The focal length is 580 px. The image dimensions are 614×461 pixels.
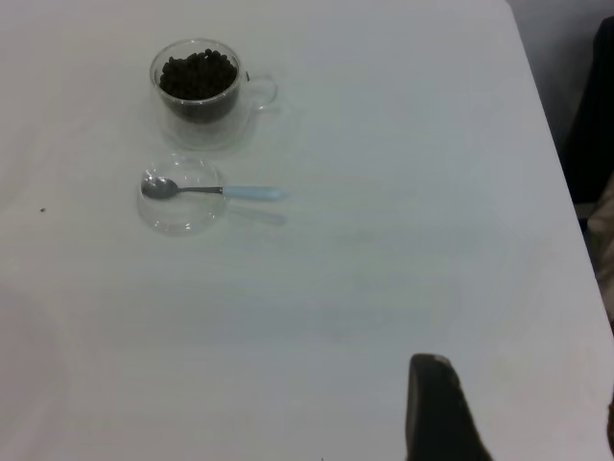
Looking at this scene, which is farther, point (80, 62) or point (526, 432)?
point (80, 62)

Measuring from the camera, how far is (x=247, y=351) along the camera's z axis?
484 mm

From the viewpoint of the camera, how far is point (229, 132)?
0.607 meters

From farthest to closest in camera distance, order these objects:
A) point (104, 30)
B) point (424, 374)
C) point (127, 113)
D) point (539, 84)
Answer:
point (539, 84), point (104, 30), point (127, 113), point (424, 374)

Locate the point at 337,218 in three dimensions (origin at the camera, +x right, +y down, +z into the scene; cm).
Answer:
(3.4, -1.6, 55.6)

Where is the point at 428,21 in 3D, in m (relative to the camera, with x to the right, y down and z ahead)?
(0.152, -0.258, 0.708)

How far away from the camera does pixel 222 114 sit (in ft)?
1.883

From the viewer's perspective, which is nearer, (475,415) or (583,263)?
(475,415)

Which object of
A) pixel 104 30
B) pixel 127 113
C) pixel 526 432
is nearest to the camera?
pixel 526 432

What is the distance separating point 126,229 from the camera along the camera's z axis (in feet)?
1.794

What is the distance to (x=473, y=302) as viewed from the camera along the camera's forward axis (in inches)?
20.09

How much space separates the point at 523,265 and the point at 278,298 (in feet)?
0.731

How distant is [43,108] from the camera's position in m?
0.628

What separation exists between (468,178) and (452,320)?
158mm

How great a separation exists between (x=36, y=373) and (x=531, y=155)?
1.650ft

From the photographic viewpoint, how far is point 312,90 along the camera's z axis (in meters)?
0.646

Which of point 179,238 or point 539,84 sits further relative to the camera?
point 539,84

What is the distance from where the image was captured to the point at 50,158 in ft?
1.937

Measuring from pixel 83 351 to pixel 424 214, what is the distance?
32.7cm

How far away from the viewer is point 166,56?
57.5cm

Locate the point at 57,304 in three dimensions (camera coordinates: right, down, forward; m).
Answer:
(-0.210, 0.060, 0.505)

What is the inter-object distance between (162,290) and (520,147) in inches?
15.15

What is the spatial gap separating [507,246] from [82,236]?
0.392 meters
